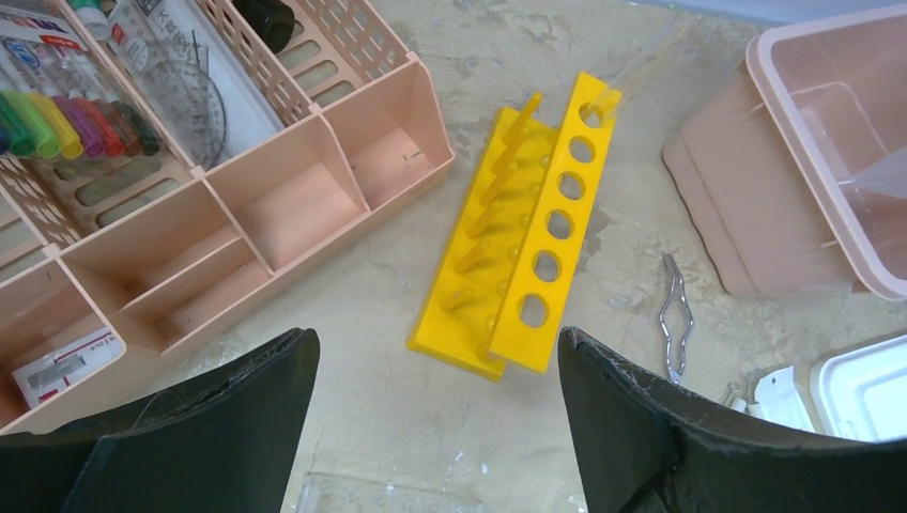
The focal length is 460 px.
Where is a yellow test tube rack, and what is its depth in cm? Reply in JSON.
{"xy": [546, 197], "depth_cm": 31.2}
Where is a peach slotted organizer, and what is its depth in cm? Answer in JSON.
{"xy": [338, 152], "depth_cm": 30.2}
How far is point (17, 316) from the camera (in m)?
0.254
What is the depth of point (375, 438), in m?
0.330
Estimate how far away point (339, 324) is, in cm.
34.5
